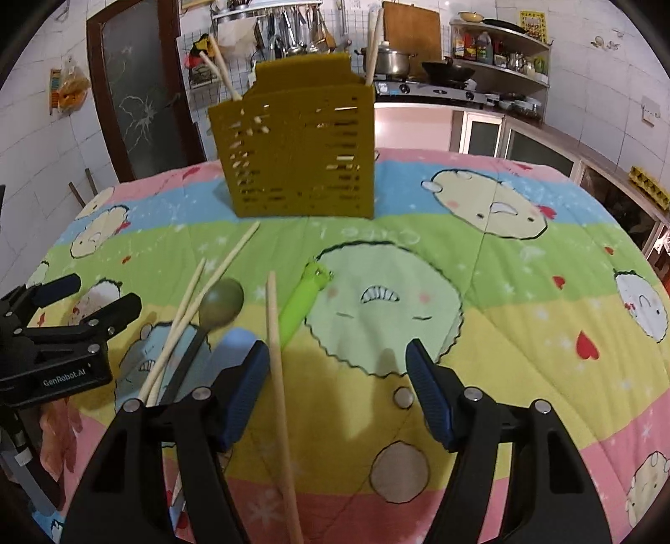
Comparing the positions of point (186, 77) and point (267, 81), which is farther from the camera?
point (186, 77)

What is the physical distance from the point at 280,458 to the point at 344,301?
0.108 m

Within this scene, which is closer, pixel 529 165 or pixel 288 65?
pixel 288 65

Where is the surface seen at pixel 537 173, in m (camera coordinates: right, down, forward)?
(0.340, -0.171, 0.311)

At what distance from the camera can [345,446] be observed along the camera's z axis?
0.109 meters

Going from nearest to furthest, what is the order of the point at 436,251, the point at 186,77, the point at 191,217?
the point at 436,251
the point at 191,217
the point at 186,77

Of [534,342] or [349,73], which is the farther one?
[349,73]

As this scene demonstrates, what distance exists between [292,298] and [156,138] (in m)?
1.695

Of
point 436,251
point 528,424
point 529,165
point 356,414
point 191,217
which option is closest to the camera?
point 528,424

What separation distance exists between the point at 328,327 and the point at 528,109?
191.9cm

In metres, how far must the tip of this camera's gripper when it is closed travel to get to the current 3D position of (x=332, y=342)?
0.024

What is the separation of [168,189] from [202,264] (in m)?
0.251

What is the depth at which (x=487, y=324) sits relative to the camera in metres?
0.150

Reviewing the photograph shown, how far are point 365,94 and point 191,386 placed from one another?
244mm

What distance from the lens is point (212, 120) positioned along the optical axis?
0.191 meters

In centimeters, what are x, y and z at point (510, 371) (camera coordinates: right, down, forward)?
(10.7, 5.9, 12.4)

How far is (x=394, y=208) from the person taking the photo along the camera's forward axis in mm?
253

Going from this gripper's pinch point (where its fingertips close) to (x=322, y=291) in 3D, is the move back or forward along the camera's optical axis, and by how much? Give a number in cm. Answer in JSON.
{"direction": "forward", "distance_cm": 5.2}

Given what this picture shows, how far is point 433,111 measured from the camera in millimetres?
1032

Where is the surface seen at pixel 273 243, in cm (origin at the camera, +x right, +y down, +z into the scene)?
(-5.6, -2.8, 22.5)

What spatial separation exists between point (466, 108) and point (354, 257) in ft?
4.304

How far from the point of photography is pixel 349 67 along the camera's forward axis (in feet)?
0.674

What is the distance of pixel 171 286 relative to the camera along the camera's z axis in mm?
198

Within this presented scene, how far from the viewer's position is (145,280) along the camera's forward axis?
207 mm

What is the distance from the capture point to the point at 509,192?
0.264m

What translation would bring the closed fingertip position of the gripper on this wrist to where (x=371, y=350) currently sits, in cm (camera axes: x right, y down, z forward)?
(2.0, 0.8, 1.8)

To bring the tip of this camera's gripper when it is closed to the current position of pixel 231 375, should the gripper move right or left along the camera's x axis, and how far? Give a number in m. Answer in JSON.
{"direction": "left", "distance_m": 0.040}
